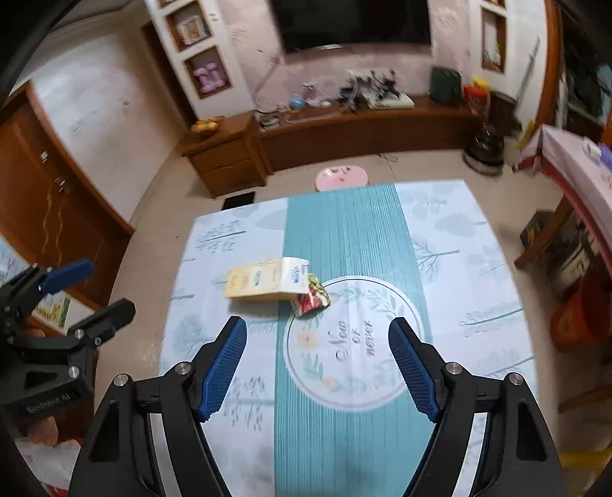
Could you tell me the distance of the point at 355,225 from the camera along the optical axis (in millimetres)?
446

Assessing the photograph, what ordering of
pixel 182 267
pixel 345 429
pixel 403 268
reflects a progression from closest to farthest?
pixel 345 429
pixel 403 268
pixel 182 267

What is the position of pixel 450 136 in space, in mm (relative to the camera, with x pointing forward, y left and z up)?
(1512, -1103, 1037)

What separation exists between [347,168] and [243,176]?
2.997ft

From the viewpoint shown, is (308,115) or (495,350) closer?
(495,350)

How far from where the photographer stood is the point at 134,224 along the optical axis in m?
1.982

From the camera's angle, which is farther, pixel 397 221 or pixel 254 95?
pixel 254 95

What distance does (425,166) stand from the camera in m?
1.579

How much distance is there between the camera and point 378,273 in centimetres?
38.3

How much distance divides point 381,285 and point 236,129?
1570 millimetres

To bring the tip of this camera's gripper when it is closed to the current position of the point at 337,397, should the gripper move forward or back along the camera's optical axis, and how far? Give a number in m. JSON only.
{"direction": "forward", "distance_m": 0.161}

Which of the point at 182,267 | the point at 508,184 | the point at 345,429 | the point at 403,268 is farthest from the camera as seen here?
the point at 508,184

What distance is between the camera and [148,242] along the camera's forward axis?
1.723 meters

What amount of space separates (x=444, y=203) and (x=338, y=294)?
30.7cm

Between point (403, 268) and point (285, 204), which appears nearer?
point (403, 268)

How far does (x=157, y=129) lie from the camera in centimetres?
233.9

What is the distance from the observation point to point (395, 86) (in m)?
1.546

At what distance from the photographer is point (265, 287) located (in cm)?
33.6

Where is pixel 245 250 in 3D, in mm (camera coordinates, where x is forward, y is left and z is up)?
(462, 145, 23)

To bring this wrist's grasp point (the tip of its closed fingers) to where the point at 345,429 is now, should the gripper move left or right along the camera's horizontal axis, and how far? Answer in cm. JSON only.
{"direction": "right", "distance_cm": 3.9}

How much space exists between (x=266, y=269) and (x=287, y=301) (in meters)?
0.069

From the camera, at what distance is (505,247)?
1.113 meters

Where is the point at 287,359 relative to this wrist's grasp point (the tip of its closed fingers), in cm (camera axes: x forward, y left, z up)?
(20.3, 4.6, -11.2)

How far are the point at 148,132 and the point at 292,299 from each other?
3359 mm

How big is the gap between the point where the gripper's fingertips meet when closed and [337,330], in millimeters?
228

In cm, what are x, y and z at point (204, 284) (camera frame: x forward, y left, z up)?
(43.7, 22.7, -4.5)

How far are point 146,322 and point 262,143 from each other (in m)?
1.540
